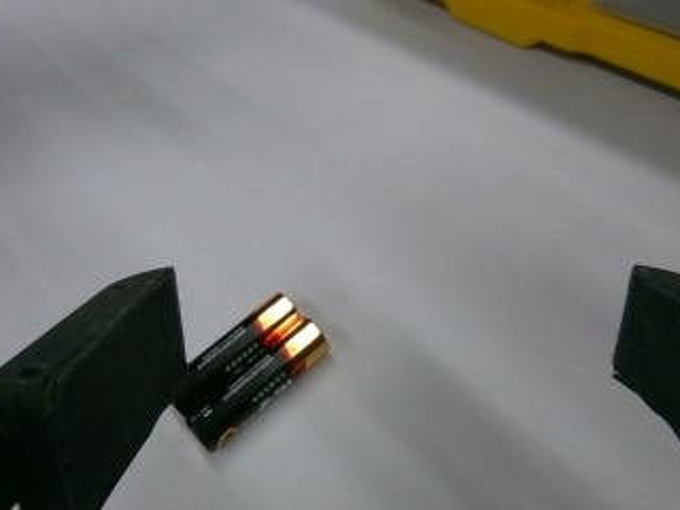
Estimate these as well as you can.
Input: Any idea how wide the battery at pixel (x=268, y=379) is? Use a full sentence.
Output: A gripper closing on the battery at pixel (x=268, y=379) needs an opening of about 0.5 in.
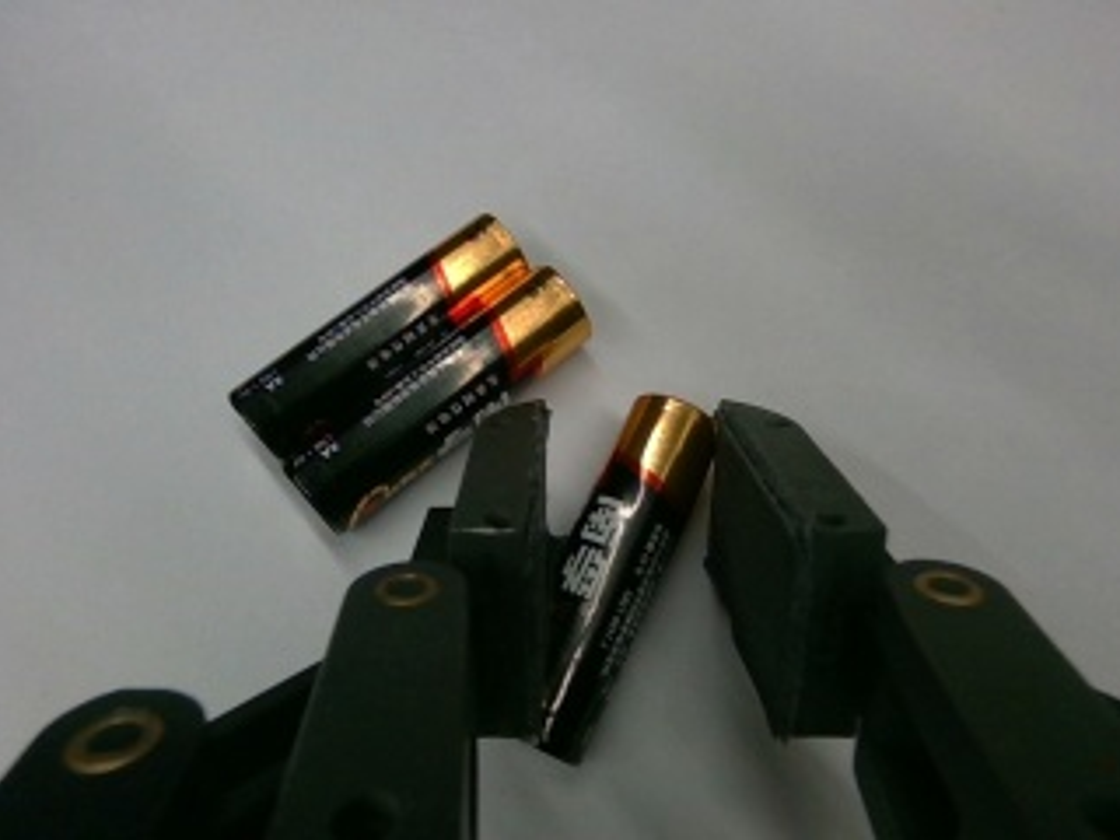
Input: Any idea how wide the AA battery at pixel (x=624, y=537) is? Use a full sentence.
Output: A gripper closing on the AA battery at pixel (x=624, y=537) needs an opening of about 0.5 in.
